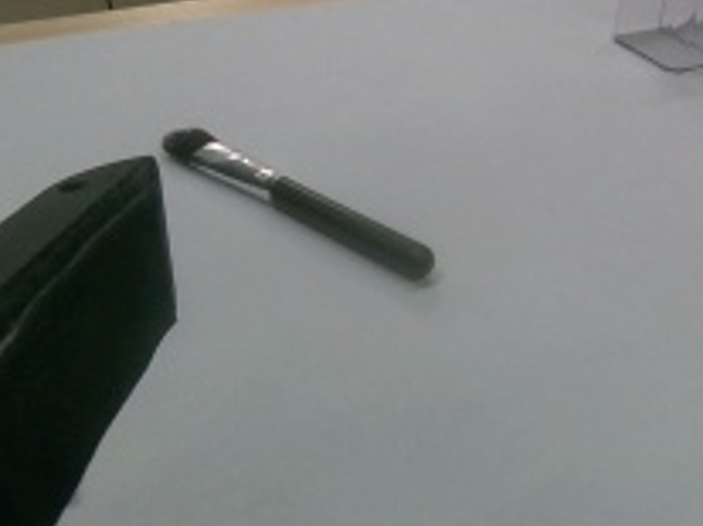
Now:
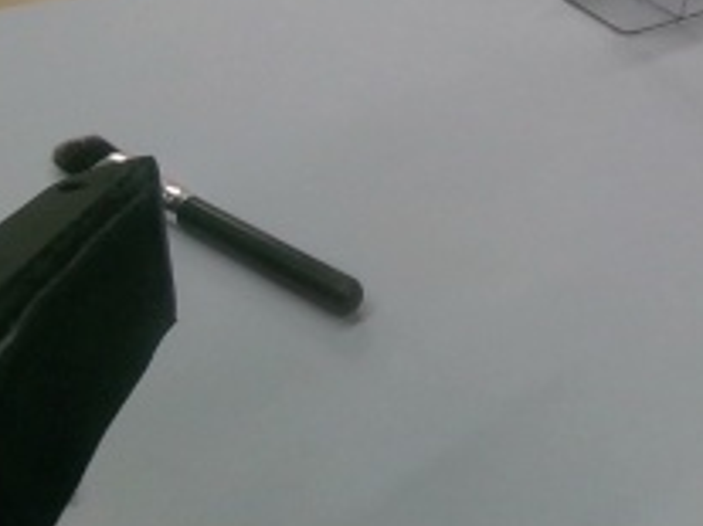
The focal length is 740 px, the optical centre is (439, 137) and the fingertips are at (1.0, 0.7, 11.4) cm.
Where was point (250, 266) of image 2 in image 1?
[333, 237]
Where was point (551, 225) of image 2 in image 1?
[603, 222]
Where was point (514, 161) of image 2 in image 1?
[569, 169]
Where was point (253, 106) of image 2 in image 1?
[331, 113]
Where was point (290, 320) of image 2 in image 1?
[367, 282]
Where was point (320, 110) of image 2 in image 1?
[393, 119]
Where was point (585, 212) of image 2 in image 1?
[634, 213]
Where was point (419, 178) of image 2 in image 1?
[483, 176]
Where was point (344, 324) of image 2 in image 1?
[416, 286]
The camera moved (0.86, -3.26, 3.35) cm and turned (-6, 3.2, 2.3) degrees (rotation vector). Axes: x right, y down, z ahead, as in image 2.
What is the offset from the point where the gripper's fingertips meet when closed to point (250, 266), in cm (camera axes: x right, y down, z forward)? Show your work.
Match in image 1: (333, 237)
Lens distortion: small
With the camera's turn undone = (333, 237) rotated by (6, -3.2, -2.3) degrees = (294, 164)
Disparity in y = 164 - 266 = -102 px
Pixels from centre = 164 - 137 = 27 px
Depth = (focal length * move down - pixels from centre * move ahead) / disparity = (740 * (-3.26) - 27 * 3.35) / (-102) = (-2412.4 - 90.45) / (-102) = -2502.85 / (-102) = 24.5 cm
Right of the camera = (x - centre x) * depth / focal length = (250 - 439) * 24.5 / 740 = -6.3 cm
Down from the camera = (y - centre y) * depth / focal length = (266 - 137) * 24.5 / 740 = 4.3 cm
Offset = (right, down, depth) - fingertips = (-6.3, 4.3, 24.5) - (1.0, 0.7, 11.4) = (-7.3, 3.6, 13.1) cm
Would the fingertips close on that exact spot? no
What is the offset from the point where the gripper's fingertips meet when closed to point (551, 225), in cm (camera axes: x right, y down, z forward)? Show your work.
Match in image 1: (603, 222)
Lens distortion: small
With the camera's turn undone = (603, 222) rotated by (6, -3.2, -2.3) degrees = (561, 138)
Disparity in y = 138 - 225 = -87 px
Pixels from centre = 138 - 137 = 1 px
Depth = (focal length * move down - pixels from centre * move ahead) / disparity = (740 * (-3.26) - 1 * 3.35) / (-87) = (-2412.4 - 3.35) / (-87) = -2415.75 / (-87) = 27.8 cm
Right of the camera = (x - centre x) * depth / focal length = (551 - 439) * 27.8 / 740 = 4.2 cm
Down from the camera = (y - centre y) * depth / focal length = (225 - 137) * 27.8 / 740 = 3.3 cm
Offset = (right, down, depth) - fingertips = (4.2, 3.3, 27.8) - (1.0, 0.7, 11.4) = (3.2, 2.6, 16.4) cm
Would the fingertips close on that exact spot? no
